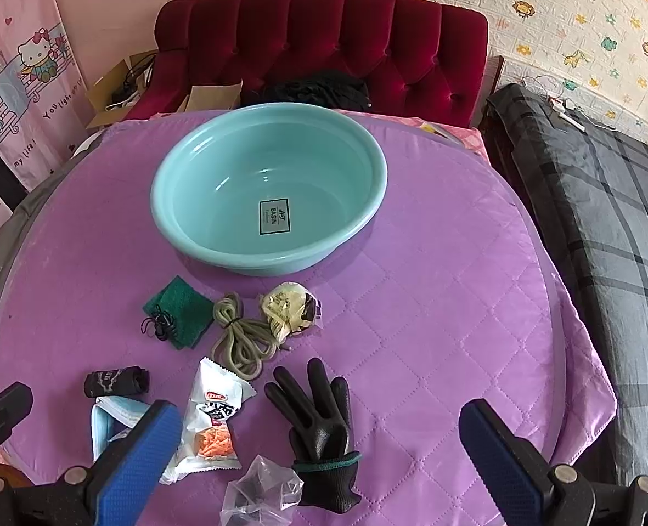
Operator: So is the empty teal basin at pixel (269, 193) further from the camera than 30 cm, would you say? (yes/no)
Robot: yes
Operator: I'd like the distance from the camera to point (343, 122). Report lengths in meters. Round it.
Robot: Looks like 0.42 m.
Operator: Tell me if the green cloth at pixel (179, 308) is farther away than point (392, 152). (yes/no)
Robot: no
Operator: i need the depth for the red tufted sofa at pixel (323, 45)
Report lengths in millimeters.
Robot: Roughly 1026 mm.
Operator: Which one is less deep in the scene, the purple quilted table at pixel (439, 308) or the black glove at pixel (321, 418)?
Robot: The black glove, by the look of it.
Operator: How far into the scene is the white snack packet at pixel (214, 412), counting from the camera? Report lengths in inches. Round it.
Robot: I'd say 11 in.
